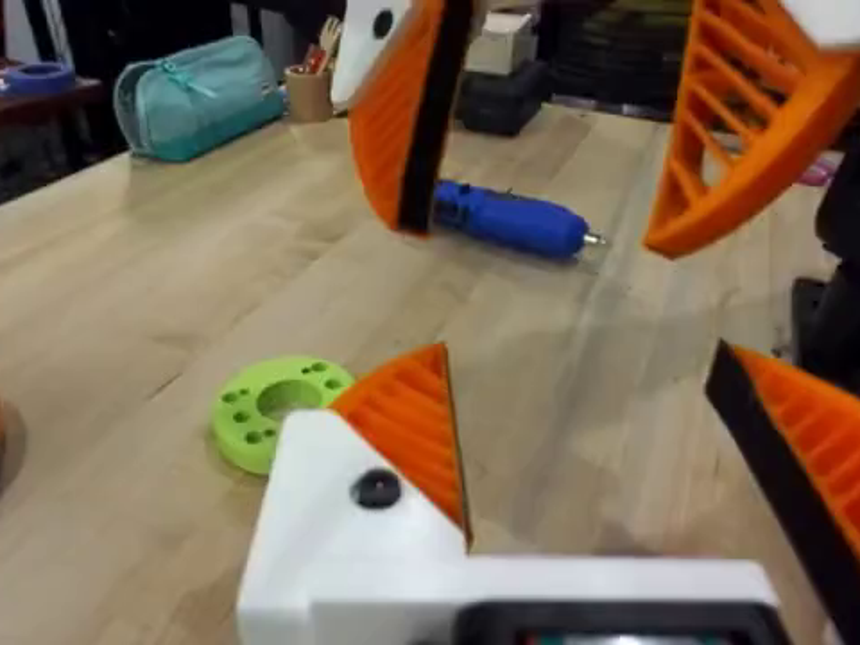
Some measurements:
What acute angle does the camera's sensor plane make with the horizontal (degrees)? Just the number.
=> 55
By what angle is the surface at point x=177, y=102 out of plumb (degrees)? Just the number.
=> 30
